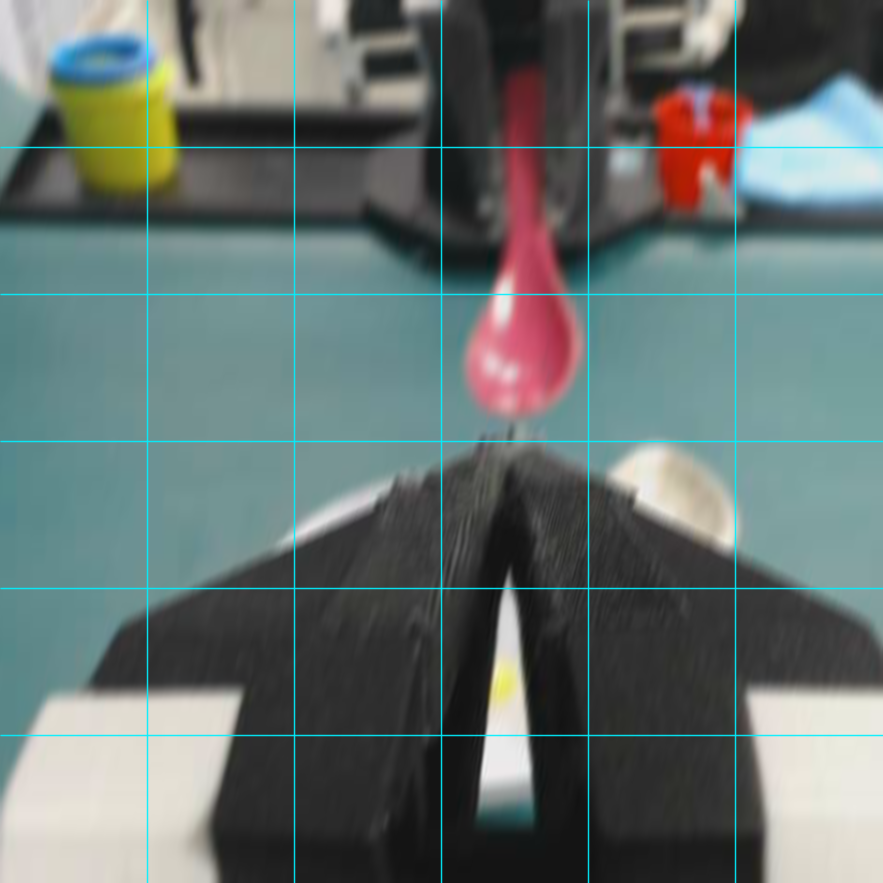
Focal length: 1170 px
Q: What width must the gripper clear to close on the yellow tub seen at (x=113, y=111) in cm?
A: ~7.3 cm
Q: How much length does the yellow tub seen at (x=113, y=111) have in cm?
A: ~10.8 cm
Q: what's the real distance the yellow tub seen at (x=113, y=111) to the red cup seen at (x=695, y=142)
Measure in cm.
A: ~39.0 cm
